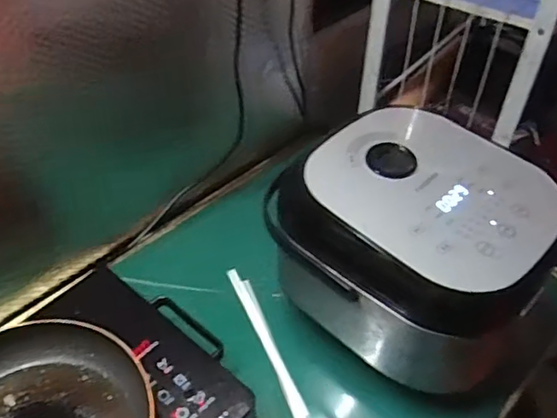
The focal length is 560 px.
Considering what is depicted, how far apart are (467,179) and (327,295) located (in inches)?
8.80

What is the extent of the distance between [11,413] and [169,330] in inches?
7.97

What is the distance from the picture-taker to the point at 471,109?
3.277 ft

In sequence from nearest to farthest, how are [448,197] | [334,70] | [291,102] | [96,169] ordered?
1. [448,197]
2. [96,169]
3. [291,102]
4. [334,70]

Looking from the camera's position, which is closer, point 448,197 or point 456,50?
point 448,197

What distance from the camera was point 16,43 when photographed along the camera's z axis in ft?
2.11

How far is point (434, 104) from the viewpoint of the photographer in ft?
3.44

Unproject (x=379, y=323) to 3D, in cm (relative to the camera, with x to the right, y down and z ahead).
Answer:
(11.6, 13.2, 64.0)

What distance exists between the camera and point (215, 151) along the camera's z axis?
1.00m

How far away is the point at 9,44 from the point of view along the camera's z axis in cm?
63.6

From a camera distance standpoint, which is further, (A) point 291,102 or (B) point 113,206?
(A) point 291,102

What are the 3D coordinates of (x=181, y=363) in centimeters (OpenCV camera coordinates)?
(-12.1, 19.3, 69.4)

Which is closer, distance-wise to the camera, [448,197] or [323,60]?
[448,197]

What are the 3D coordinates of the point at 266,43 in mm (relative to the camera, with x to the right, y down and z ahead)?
(-21, -294, 991)

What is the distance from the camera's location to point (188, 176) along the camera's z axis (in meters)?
1.00

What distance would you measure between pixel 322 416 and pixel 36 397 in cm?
43.7

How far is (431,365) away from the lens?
2.145 feet

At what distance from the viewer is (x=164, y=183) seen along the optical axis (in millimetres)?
978

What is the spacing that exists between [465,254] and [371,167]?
0.16 m

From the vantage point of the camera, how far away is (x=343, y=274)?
2.108ft

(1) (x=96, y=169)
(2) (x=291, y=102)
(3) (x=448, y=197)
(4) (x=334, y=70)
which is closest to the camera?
(3) (x=448, y=197)

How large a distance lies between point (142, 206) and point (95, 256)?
0.12 meters

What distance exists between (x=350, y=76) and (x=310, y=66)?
154mm
